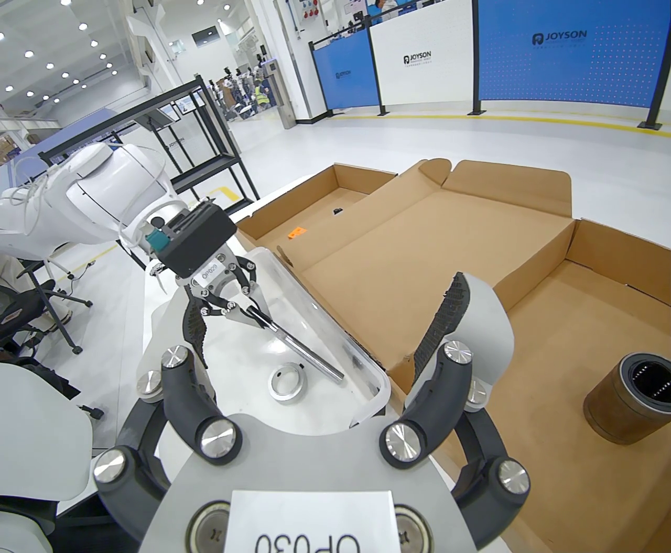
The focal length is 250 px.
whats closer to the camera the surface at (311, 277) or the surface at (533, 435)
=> The surface at (533, 435), I think.
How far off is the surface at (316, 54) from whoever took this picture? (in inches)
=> 144.6 in or so.
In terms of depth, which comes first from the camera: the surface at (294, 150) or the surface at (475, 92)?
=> Closer: the surface at (475, 92)
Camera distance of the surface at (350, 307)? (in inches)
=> About 12.5 in from the camera.
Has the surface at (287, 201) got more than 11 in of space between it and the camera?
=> yes
